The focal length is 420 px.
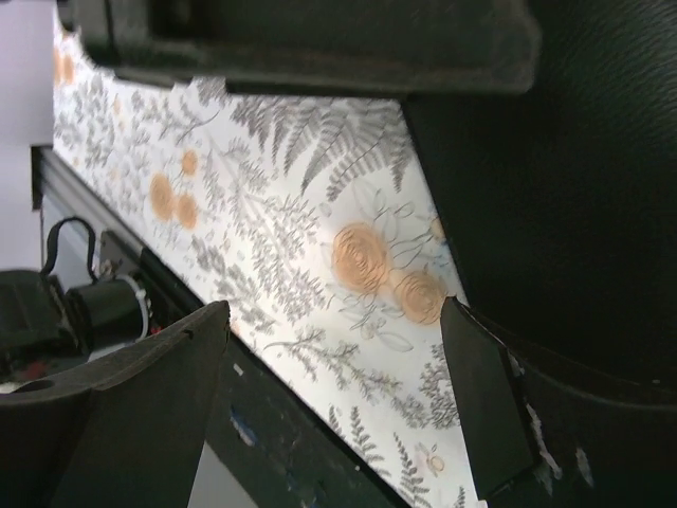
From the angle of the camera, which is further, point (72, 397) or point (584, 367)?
point (584, 367)

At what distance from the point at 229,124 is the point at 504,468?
0.262 metres

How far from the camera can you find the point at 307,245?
25.4cm

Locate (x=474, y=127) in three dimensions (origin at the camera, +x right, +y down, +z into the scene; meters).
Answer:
(0.052, -0.050, 0.159)

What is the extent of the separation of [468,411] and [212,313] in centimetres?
8.2

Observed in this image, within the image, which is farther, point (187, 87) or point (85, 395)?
point (187, 87)

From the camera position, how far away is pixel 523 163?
14.9cm

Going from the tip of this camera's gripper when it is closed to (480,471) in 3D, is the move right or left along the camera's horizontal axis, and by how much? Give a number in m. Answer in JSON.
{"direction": "right", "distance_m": 0.039}

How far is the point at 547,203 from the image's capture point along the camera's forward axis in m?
0.146

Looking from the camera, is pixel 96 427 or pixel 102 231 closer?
pixel 96 427

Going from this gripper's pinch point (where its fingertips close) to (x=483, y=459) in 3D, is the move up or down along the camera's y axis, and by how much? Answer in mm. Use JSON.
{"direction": "down", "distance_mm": 33}

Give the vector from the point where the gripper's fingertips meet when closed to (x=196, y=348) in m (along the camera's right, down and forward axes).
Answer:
(-0.038, 0.006, -0.034)

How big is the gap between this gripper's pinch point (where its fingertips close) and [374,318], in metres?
0.085

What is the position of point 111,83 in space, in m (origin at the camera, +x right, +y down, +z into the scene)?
(-0.212, -0.164, 0.384)

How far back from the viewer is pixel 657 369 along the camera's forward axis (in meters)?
0.136

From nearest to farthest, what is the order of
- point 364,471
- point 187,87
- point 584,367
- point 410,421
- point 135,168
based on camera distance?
point 584,367
point 410,421
point 364,471
point 187,87
point 135,168

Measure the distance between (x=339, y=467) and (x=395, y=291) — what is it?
13.7cm

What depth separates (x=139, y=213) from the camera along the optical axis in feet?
1.282

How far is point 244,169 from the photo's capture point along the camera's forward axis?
0.281 meters

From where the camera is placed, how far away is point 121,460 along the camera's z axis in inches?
3.01

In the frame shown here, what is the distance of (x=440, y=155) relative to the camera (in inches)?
6.75

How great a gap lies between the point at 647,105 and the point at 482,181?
0.055m

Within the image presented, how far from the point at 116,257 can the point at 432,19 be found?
0.428 meters

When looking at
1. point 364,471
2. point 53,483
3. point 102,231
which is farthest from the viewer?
point 102,231

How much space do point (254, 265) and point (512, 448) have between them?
0.226 metres

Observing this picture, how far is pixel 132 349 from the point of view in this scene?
0.098 m

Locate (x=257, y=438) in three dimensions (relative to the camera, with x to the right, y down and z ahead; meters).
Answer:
(-0.065, 0.143, 0.328)
